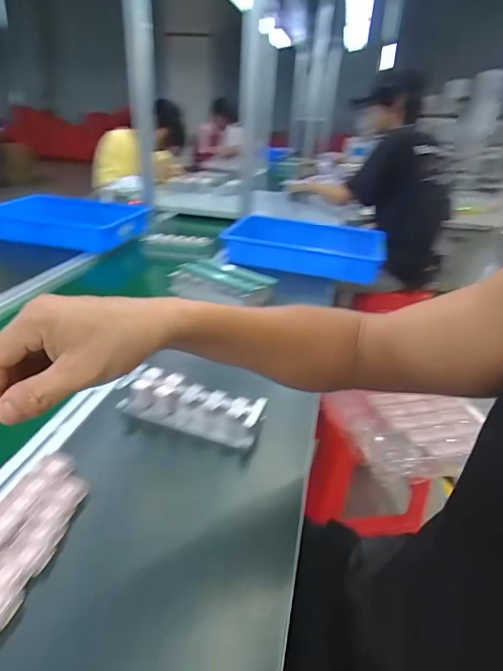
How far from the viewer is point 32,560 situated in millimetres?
354

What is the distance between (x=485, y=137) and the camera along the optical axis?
81.12 inches

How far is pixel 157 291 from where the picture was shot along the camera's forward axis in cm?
122.8

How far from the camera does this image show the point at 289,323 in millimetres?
350

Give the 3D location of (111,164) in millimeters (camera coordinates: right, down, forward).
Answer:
(-702, -857, 1950)

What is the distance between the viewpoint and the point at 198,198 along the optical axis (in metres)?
1.762

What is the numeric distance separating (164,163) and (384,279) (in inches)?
48.33

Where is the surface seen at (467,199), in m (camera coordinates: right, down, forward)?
(1.157, -0.730, 2.087)

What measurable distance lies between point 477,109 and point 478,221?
57.6cm

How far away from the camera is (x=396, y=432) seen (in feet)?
2.864

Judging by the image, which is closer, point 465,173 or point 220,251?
point 220,251

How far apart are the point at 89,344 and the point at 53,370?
0.091 feet

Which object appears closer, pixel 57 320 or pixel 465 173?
pixel 57 320

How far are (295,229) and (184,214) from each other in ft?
1.852

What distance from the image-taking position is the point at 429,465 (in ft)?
2.563

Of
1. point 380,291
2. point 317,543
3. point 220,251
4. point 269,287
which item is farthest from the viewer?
point 380,291

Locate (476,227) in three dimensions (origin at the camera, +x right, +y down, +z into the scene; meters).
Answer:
(1.178, -0.567, 2.036)

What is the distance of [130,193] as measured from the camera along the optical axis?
4.761 ft

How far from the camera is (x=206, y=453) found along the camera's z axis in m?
0.498

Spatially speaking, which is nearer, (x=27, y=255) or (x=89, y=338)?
(x=89, y=338)

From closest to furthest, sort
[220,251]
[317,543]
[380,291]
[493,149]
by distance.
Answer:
[317,543] → [220,251] → [380,291] → [493,149]

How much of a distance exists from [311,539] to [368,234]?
3.149ft

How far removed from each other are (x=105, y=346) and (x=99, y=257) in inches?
37.76
